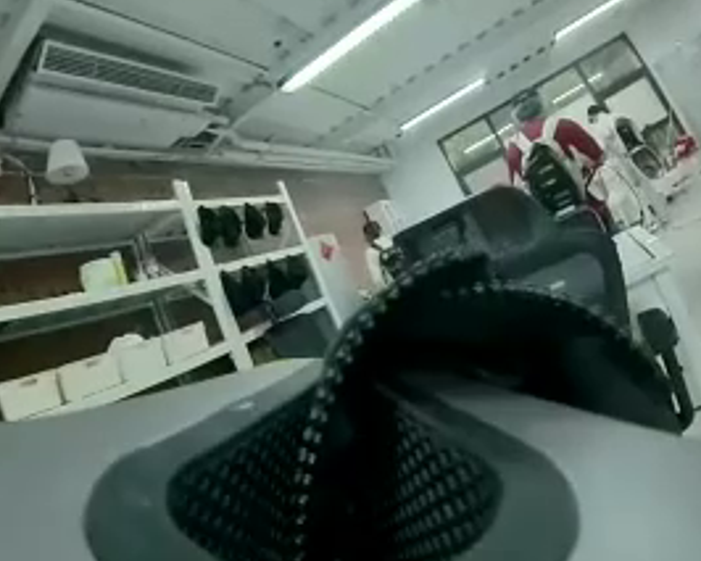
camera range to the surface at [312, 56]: 244 cm
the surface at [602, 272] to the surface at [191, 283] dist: 208 cm
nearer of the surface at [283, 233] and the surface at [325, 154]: the surface at [283, 233]
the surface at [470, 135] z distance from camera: 560 cm
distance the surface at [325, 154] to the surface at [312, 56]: 218 cm
